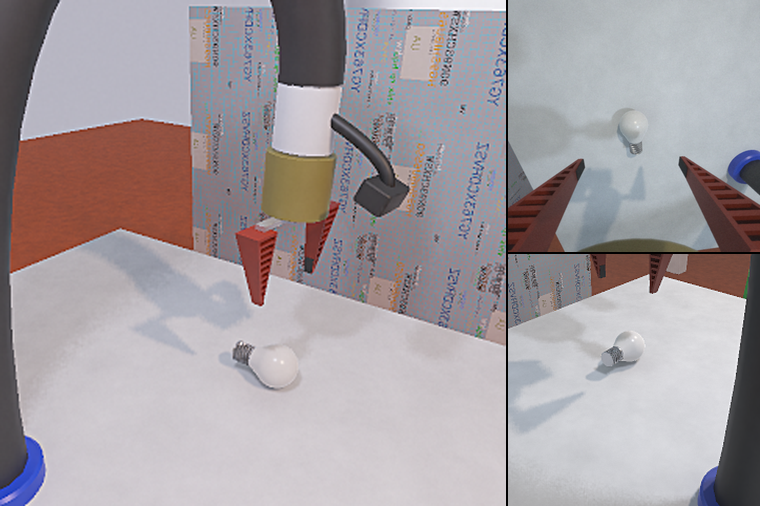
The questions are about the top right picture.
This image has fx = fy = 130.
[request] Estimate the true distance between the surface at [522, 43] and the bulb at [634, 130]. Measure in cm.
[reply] 21.8cm
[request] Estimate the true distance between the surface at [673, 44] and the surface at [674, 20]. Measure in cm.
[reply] 3.3cm
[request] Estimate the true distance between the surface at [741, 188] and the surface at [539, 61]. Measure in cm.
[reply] 54.6cm
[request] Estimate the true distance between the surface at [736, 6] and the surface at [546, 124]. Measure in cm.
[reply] 37.9cm
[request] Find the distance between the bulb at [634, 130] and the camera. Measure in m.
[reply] 0.212m
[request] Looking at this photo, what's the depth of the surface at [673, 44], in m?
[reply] 0.215m
